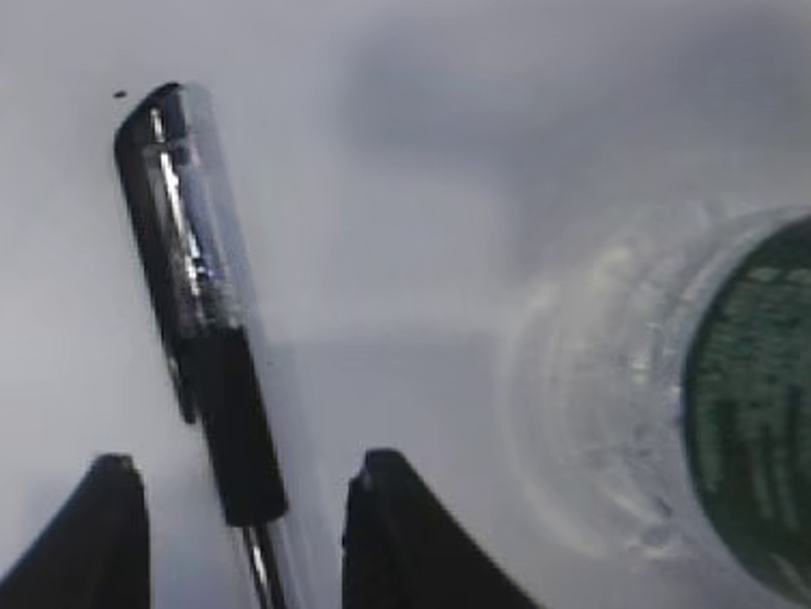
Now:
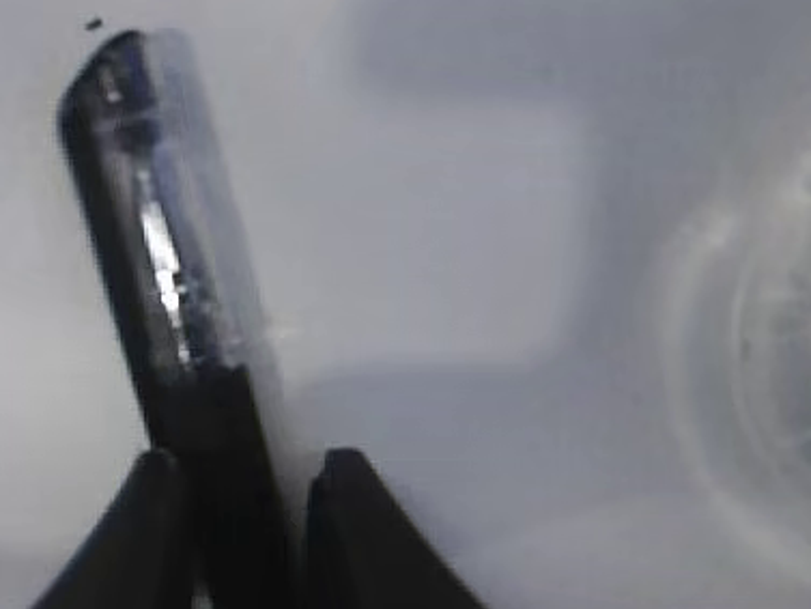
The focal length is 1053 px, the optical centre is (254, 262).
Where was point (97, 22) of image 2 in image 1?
[123, 93]
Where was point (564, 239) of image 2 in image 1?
[438, 290]
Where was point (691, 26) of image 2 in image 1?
[536, 152]
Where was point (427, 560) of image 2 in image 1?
on the gripper
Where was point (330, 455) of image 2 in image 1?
on the gripper
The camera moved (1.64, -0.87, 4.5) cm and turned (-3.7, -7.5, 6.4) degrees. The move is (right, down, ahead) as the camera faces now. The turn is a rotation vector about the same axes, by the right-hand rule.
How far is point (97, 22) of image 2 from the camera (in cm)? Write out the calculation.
In image 1: (123, 93)
Lens distortion: small
Without the rotation = (123, 93) rotated by (3.7, 7.5, -6.4) degrees = (239, 32)
Disparity in x = 239 - 97 = 142 px
Pixels from centre = 239 - 254 = -15 px
Depth = (focal length · move right - pixels from centre · move ahead) / disparity = (1053 · 1.64 - (-15) · 4.5) / 142 = (1726.92 - (-67.5)) / 142 = 1794.42 / 142 = 12.6 cm
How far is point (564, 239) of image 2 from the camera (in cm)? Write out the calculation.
In image 1: (438, 290)
Lens distortion: small
Without the rotation = (438, 290) rotated by (3.7, 7.5, -6.4) degrees = (582, 193)
Disparity in y = 193 - 239 = -46 px
Pixels from centre = 193 - 262 = -69 px
Depth = (focal length · move down - pixels from centre · move ahead) / disparity = (1053 · (-0.87) - (-69) · 4.5) / (-46) = (-916.11 - (-310.5)) / (-46) = -605.61 / (-46) = 13.2 cm
